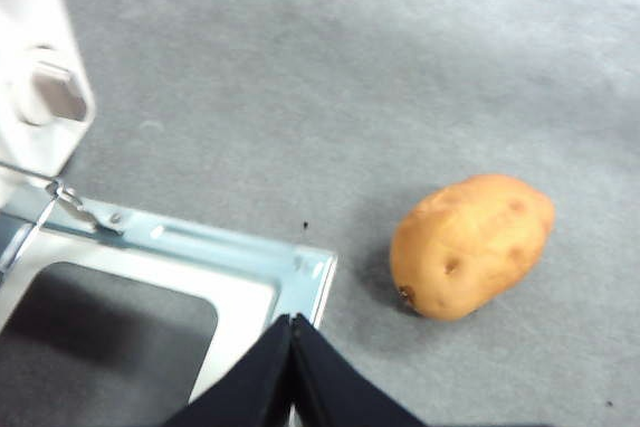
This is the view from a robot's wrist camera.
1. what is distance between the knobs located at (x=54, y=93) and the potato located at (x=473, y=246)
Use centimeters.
21.0 cm
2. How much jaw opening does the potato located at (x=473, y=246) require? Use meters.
0.060 m
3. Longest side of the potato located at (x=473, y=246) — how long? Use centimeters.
9.2 cm
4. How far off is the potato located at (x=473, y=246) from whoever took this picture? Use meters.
0.244 m
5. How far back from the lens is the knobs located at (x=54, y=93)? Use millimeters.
237 mm
